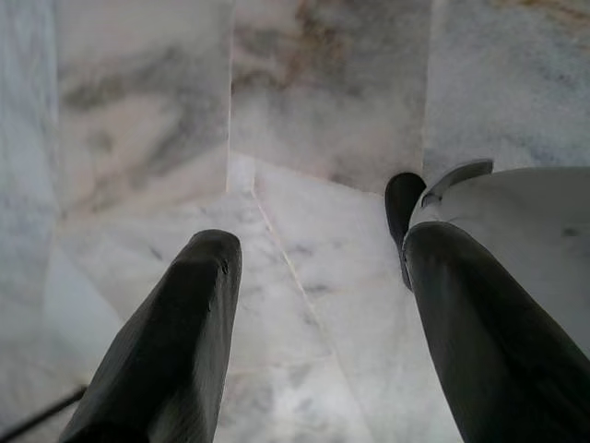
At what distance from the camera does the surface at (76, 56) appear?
63.6 centimeters
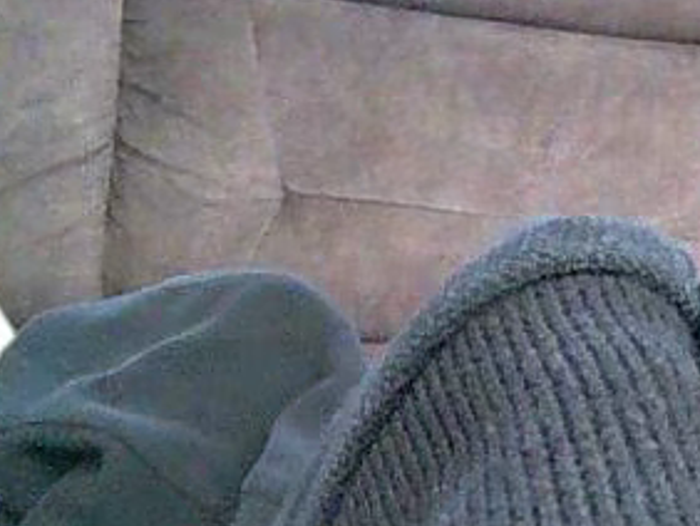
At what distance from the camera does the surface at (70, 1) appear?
93.1 centimeters
